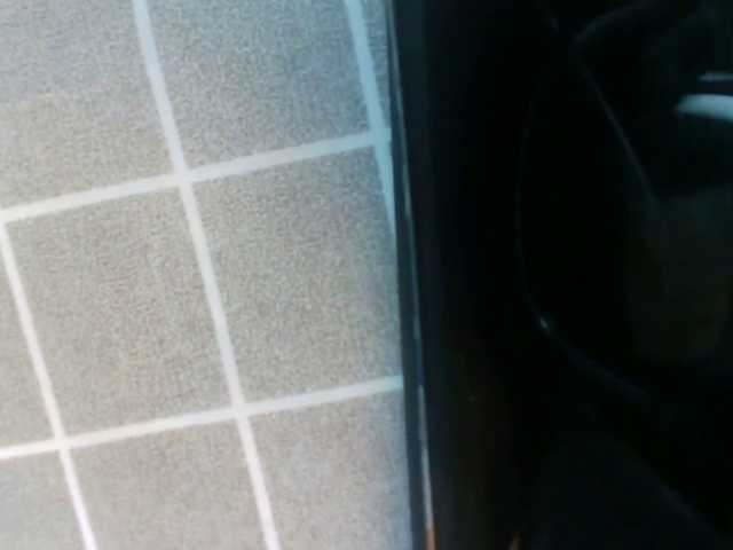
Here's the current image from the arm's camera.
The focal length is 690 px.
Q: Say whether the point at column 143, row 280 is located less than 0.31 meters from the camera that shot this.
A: yes
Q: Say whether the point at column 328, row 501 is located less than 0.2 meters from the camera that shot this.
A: yes
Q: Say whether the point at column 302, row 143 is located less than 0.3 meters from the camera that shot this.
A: yes
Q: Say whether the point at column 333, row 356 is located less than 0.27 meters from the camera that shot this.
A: yes
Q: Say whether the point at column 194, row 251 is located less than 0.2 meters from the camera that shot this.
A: yes
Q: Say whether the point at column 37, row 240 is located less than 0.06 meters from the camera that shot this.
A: no
